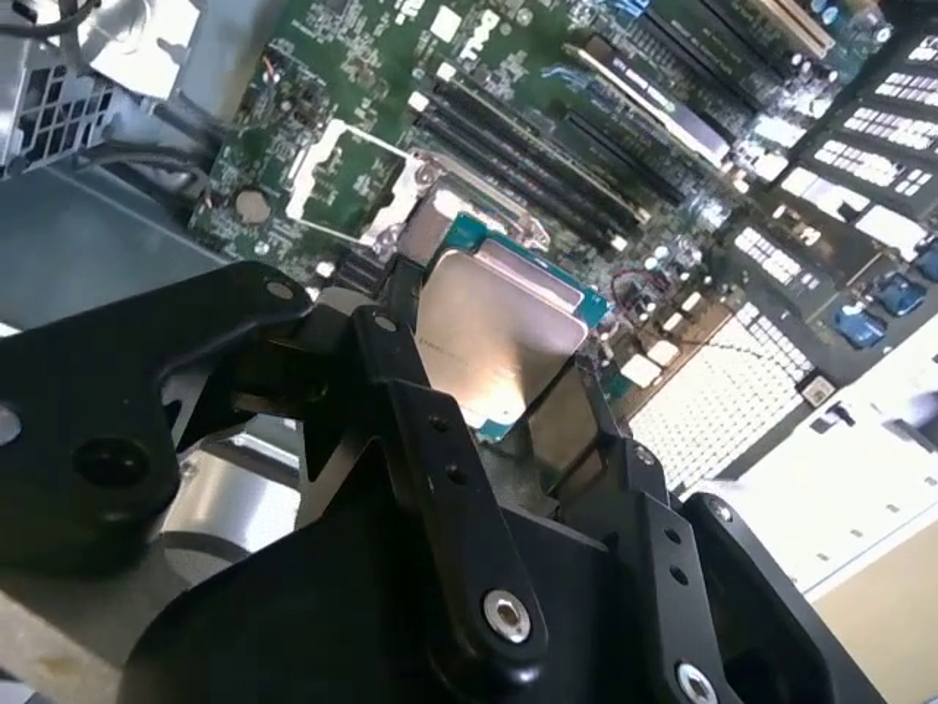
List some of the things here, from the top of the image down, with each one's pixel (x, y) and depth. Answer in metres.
1. green computer motherboard: [334, 107]; 0.327 m
2. silver metal cylinder: [223, 512]; 0.426 m

